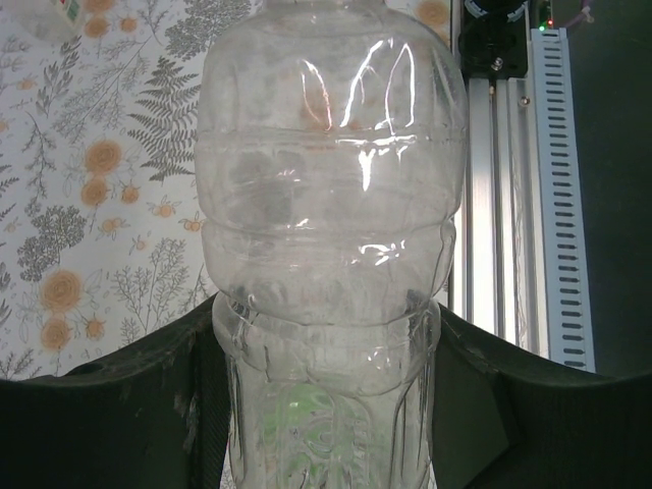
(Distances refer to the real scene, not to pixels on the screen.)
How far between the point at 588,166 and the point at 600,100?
84 millimetres

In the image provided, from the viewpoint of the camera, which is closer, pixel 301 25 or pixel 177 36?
pixel 301 25

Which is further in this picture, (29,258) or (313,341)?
(29,258)

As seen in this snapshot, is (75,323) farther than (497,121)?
No

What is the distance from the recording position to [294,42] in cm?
7.5

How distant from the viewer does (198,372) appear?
9.7 centimetres

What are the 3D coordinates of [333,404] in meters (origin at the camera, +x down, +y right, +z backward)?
(0.031, 0.002, -0.078)

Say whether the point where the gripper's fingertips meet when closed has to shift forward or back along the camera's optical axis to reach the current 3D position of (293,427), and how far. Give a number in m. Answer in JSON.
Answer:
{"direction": "back", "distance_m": 0.068}

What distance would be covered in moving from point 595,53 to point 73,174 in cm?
59.4

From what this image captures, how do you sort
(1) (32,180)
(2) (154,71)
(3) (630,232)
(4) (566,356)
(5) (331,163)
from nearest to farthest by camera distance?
(5) (331,163) → (4) (566,356) → (3) (630,232) → (1) (32,180) → (2) (154,71)

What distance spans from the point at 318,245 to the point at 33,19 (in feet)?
1.87

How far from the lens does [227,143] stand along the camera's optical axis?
78 millimetres

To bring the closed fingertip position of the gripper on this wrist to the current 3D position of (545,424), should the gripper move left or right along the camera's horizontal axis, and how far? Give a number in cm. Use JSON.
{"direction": "right", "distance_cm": 2.9}

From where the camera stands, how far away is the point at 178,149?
43.0 cm

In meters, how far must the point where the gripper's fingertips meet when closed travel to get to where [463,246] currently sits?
0.28

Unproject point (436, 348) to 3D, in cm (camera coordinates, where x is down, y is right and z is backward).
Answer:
(2.8, 3.1, -10.6)

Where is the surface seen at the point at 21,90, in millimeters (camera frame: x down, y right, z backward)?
(-179, -346, -456)

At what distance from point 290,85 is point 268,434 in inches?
2.79

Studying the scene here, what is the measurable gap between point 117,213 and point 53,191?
0.08m

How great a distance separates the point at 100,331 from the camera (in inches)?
15.01

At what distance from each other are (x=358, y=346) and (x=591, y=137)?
0.46m

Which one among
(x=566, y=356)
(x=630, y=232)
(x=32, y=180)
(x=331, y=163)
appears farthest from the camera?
(x=32, y=180)

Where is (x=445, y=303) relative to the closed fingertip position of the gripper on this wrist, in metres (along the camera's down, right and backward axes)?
(0.036, 0.117, -0.231)

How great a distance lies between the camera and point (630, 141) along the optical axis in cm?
41.8

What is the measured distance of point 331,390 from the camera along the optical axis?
7.7cm

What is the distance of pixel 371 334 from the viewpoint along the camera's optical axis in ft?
0.25

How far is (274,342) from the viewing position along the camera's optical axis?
7.7 centimetres
